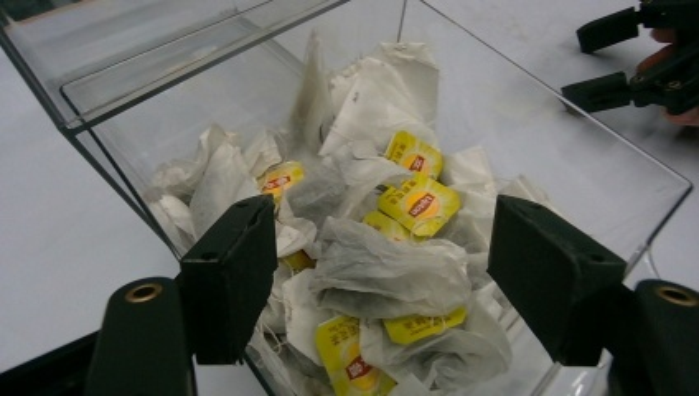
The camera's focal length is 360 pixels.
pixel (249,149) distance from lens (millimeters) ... 176
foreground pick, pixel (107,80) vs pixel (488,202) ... pixel (488,202)
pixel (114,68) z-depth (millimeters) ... 272
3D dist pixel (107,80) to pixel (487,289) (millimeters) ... 294
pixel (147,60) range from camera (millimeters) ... 280
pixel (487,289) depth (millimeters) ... 132
